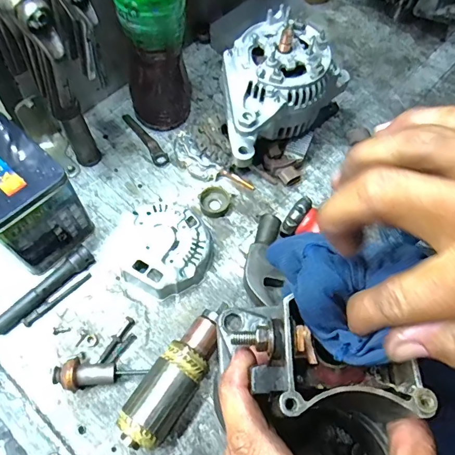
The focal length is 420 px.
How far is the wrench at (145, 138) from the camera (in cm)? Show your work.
Edges: (127, 114), (163, 166)
Physical span across the view: about 8.9 cm
Span in the image = sqrt((163 - 127)^2 + (166 - 114)^2) = 63 px
Depth = focal length * physical span / span in the image = 420 * 8.9 / 63 = 59.3 cm
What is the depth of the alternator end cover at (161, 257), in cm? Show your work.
Edges: (163, 203), (163, 299)
Physical span across the view: about 11.3 cm
Span in the image = 299 - 203 = 96 px
Depth = focal length * physical span / span in the image = 420 * 11.3 / 96 = 49.4 cm
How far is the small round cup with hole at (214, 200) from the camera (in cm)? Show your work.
Edges: (214, 186), (214, 218)
Physical span across the view: about 4.1 cm
Span in the image = 218 - 186 = 32 px
Depth = focal length * physical span / span in the image = 420 * 4.1 / 32 = 53.8 cm
